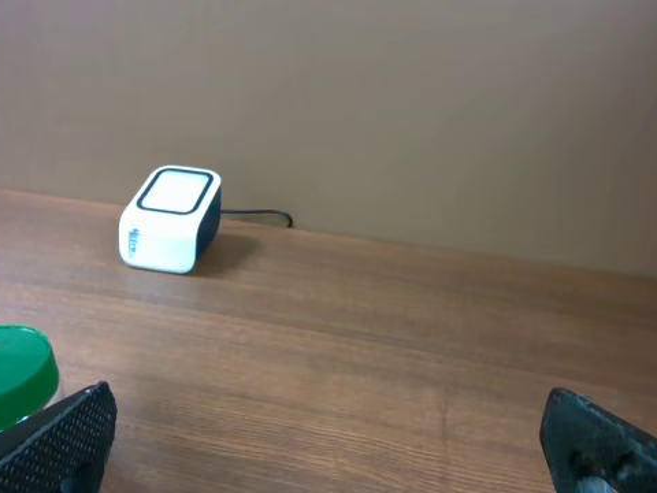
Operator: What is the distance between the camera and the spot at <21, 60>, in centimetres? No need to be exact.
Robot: 59 cm
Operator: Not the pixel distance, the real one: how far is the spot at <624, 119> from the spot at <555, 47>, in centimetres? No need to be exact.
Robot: 13 cm
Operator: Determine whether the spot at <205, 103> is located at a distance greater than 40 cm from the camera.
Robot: yes
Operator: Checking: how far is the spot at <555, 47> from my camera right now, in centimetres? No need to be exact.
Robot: 50 cm
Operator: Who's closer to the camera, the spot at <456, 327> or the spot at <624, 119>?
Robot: the spot at <456, 327>
